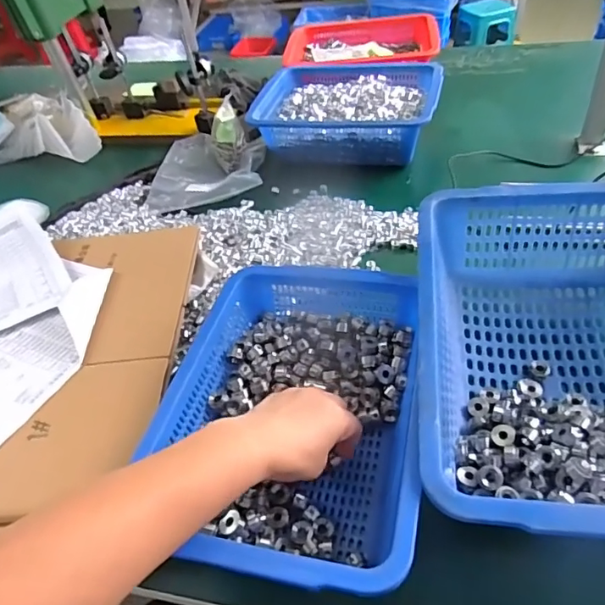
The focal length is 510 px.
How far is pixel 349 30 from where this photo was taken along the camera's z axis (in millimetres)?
1180

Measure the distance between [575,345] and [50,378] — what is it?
56.0 cm

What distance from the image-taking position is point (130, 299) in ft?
2.11

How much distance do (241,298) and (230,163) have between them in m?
0.43

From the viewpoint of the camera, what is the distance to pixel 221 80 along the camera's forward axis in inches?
43.26

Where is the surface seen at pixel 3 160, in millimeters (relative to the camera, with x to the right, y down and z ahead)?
(-621, -295, 1081)

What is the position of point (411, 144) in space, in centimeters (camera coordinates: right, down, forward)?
(17.4, -25.2, 81.7)

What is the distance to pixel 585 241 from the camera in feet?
1.85

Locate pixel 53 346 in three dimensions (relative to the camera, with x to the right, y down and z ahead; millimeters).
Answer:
(-275, 48, 575)

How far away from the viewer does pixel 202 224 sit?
2.612 ft

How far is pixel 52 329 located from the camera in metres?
0.59

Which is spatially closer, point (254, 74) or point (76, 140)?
point (76, 140)

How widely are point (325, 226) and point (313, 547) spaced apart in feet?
1.46

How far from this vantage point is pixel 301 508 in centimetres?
45.7

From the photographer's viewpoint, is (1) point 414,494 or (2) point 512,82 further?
(2) point 512,82

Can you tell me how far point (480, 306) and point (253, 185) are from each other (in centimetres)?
42.4

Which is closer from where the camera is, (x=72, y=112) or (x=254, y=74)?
(x=72, y=112)

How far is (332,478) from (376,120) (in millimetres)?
578

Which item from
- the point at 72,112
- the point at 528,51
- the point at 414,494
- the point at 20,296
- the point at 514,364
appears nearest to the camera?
the point at 414,494

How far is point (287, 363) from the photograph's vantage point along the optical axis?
1.764 ft

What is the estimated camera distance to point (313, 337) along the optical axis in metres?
0.55

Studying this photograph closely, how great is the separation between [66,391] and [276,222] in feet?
1.24

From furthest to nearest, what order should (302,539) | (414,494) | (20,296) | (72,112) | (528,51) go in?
1. (528,51)
2. (72,112)
3. (20,296)
4. (302,539)
5. (414,494)
